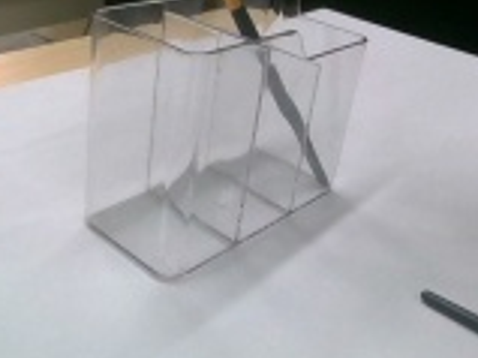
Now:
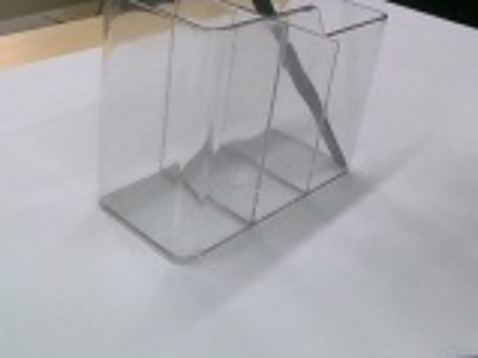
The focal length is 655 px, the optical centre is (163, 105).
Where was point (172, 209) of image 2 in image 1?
[158, 227]
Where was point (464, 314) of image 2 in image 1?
[443, 330]
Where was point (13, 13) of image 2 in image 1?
[1, 31]
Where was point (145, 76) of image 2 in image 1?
[132, 98]
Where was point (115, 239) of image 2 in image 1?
[102, 257]
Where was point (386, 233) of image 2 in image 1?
[367, 251]
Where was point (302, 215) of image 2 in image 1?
[285, 233]
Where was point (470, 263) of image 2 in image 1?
[449, 280]
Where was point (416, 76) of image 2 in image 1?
[398, 96]
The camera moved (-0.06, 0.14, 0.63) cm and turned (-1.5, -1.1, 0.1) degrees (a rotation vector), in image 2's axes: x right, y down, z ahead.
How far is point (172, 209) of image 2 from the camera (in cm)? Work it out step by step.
Same point in image 1: (158, 227)
Lens distortion: small
Without the rotation = (158, 227) rotated by (1.5, 1.1, -0.1) degrees = (171, 209)
Parallax in x = 171 − 172 = -1 px, too small to triangulate
Depth by eye ≈ 25.8 cm
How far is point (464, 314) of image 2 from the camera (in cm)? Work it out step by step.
Same point in image 1: (443, 330)
Lens distortion: small
Without the rotation = (443, 330) rotated by (1.5, 1.1, -0.1) degrees = (456, 312)
Parallax in x = 456 − 464 = -8 px, too small to triangulate
Depth by eye ≈ 25.1 cm
